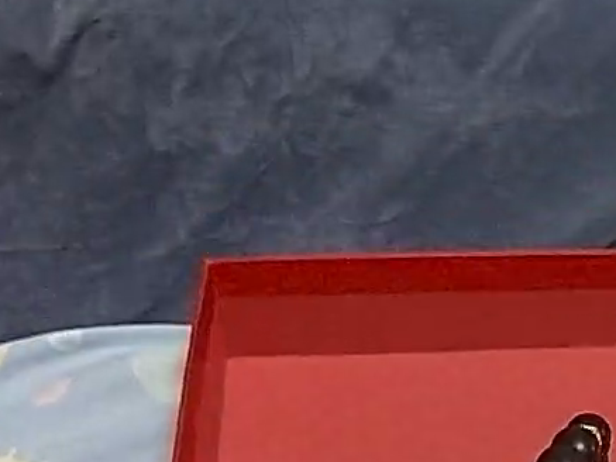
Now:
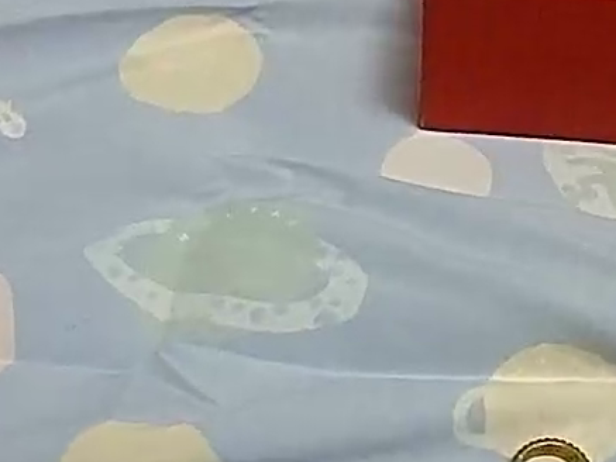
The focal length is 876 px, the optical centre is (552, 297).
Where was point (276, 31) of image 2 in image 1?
out of view
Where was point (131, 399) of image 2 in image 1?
out of view
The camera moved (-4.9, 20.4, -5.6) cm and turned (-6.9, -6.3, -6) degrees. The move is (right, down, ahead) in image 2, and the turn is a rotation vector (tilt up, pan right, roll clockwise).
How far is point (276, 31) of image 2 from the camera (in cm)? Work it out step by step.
Same point in image 1: out of view, so can't triangulate
Depth by eye ≈ 26.0 cm
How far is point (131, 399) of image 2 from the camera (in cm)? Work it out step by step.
Same point in image 1: out of view, so can't triangulate
Depth by eye ≈ 17.2 cm
